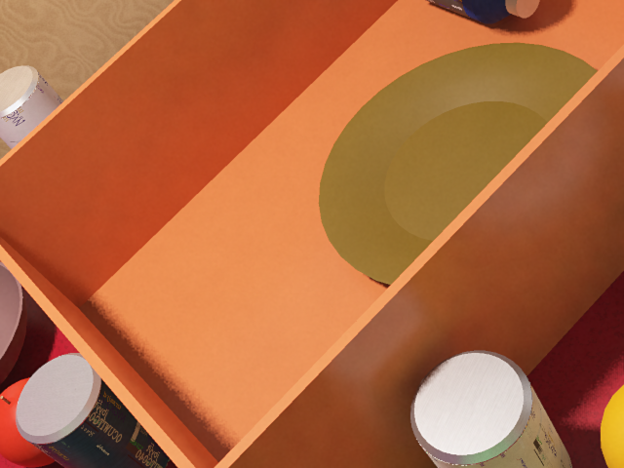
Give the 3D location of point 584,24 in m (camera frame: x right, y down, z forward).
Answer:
(0.240, -0.184, 0.887)

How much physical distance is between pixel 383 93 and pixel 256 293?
8.60 inches

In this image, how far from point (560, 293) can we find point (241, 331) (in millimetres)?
278

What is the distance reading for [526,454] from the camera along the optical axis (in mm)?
582

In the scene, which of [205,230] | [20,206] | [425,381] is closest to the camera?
[425,381]

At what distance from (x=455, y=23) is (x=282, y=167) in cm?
21.5

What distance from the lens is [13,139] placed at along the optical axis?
103.0 centimetres

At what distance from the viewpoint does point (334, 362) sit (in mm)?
575

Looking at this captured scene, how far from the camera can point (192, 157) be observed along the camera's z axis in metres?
0.95

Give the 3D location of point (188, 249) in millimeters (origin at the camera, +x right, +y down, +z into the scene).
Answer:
(-114, 14, 930)

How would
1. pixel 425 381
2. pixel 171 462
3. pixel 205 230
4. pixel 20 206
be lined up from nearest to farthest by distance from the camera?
pixel 425 381 → pixel 171 462 → pixel 20 206 → pixel 205 230

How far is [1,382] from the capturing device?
2.977ft

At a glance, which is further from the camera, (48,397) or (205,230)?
(205,230)

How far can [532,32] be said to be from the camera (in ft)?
2.98

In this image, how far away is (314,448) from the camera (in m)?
0.60

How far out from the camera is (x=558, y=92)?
0.84 m

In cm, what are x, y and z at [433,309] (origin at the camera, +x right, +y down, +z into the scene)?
(7.3, 4.6, 61.0)

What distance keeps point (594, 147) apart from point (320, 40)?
0.41 metres

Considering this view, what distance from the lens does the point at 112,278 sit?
950 millimetres

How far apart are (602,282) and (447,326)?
0.15 metres

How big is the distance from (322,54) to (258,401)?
36.9cm

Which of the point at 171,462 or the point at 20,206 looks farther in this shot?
the point at 20,206
